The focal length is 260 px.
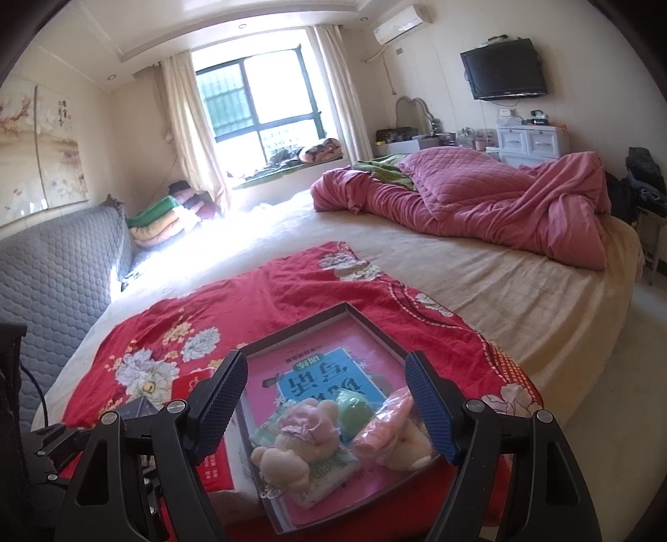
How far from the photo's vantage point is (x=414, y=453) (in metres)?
0.189

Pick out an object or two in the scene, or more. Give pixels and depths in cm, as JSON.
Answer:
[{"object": "box", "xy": [292, 329], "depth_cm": 42.9}, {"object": "plush toy", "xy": [292, 450], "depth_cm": 19.7}]

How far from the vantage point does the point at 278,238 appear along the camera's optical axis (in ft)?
3.371

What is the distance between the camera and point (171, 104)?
6.135 ft

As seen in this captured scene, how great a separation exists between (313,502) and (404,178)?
1.118m

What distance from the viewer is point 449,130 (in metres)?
2.179

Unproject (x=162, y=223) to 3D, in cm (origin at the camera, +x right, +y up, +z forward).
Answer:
(-128.2, 47.7, 164.7)

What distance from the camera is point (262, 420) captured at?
29.9cm

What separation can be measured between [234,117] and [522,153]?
3486 mm

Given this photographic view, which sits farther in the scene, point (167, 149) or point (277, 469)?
point (167, 149)

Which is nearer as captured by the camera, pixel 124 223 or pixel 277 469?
pixel 277 469

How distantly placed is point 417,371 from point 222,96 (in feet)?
13.391

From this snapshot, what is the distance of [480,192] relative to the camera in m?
0.620

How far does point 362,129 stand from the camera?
2.706m

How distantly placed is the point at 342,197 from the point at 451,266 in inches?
26.63

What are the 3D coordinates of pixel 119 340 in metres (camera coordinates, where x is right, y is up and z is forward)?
(-0.629, -0.166, 0.570)

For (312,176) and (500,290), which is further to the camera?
(312,176)

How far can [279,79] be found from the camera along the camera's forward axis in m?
2.860
